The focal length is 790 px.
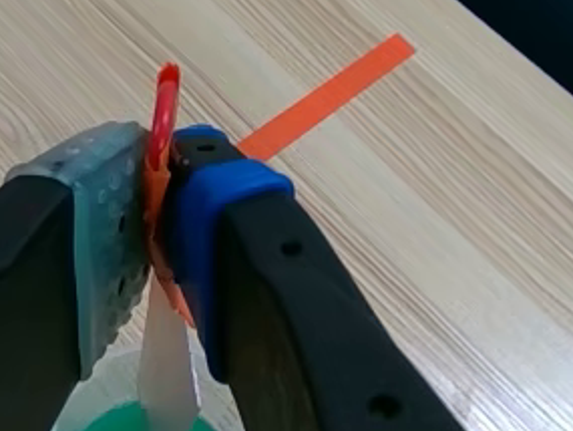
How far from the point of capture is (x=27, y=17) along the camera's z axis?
1.597ft

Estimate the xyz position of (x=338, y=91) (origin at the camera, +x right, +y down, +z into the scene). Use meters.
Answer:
(0.034, -0.081, 0.513)

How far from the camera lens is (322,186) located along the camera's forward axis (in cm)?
47.8

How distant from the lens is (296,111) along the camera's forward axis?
1.636ft

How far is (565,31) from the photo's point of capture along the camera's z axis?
56.7 cm

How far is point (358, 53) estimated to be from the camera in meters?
0.531

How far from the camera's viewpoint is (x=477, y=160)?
51.2cm

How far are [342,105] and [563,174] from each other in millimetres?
150

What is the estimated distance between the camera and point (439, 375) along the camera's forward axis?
0.440 m

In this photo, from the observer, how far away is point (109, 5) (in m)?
0.506

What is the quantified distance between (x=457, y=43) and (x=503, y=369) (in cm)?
23.1

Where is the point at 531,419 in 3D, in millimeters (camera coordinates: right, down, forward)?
(130, 108, 441)

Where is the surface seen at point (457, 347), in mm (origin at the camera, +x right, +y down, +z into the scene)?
(93, 71, 450)

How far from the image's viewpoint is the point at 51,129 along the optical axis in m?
0.455
